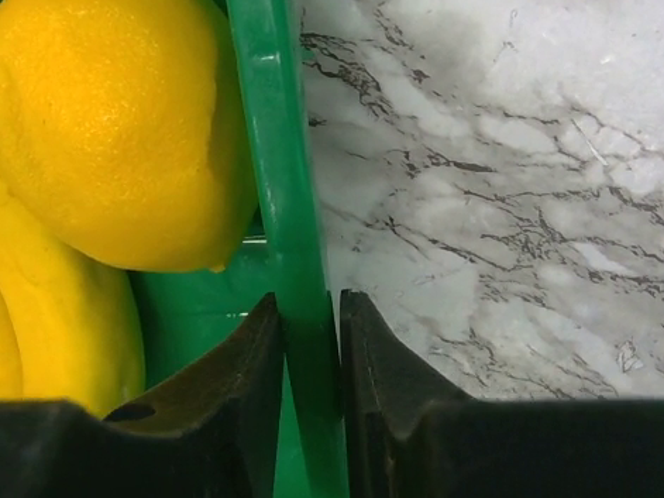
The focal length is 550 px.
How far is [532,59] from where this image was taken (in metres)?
0.159

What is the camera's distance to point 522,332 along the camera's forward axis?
187 millimetres

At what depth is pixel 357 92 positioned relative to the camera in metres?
0.170

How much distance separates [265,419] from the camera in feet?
0.297

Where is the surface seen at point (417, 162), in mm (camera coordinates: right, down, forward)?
(27, -27, 174)

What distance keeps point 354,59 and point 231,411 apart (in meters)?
0.123

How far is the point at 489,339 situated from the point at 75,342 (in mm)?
134

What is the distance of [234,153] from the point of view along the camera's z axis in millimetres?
132

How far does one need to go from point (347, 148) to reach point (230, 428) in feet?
0.409

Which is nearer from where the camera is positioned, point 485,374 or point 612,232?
point 612,232

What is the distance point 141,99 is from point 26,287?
0.275 feet

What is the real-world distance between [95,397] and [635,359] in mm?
176

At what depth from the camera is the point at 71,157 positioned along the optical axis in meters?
0.122

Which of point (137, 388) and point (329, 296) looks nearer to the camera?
point (329, 296)

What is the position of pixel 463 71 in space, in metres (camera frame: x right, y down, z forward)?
(0.039, -0.053, 0.163)

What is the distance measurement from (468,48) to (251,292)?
4.11 inches

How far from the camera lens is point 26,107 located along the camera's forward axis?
4.72 inches

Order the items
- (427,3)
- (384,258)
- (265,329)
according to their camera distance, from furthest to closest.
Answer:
(384,258), (427,3), (265,329)

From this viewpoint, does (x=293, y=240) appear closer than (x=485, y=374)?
Yes

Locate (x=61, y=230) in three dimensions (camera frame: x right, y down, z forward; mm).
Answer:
(-66, -4, 135)

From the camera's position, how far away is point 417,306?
19.0cm

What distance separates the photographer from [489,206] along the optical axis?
0.575ft

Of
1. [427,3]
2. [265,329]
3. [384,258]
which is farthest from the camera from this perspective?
[384,258]
